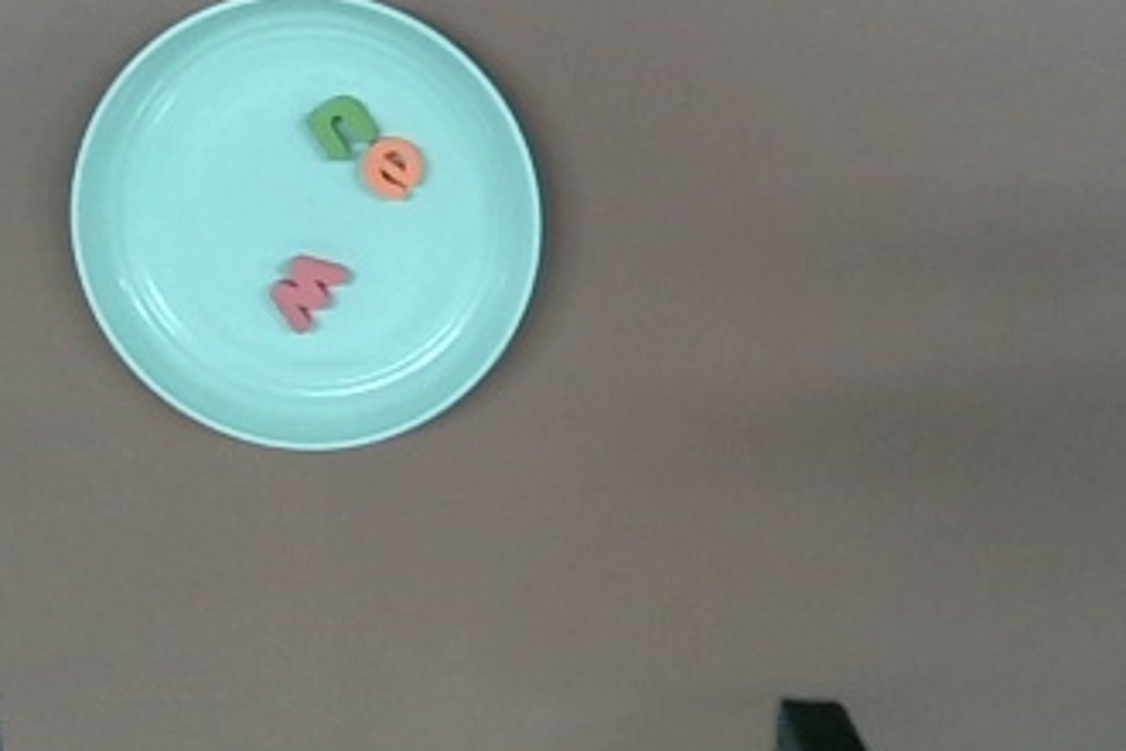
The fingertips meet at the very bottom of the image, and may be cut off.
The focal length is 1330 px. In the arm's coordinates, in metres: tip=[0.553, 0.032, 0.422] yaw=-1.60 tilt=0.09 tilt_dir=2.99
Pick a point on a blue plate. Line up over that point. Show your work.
Blue plate: at (209, 182)
Where the gripper would land: (462, 190)
Offset right in the image ~ -0.109 m
Offset up in the image ~ 0.004 m
Image right, in the arm's axes = (cos(yaw), sin(yaw)) = (cos(-1.60), sin(-1.60)) = (-0.029, -1.000)
Image up, in the arm's axes = (-sin(yaw), cos(yaw)) = (1.000, -0.029)
Move = offset right * image right + offset up * image up = -0.109 * (-0.029, -1.000) + 0.004 * (1.000, -0.029) = (0.007, 0.109) m
New position = tip + move = (0.553, 0.032) + (0.007, 0.109) = (0.560, 0.141) m
Distance to move = sqrt(0.007**2 + 0.109**2) = 0.109 m
Already lined up (within 0.02 m)? 0.109 >= 0.02, so no
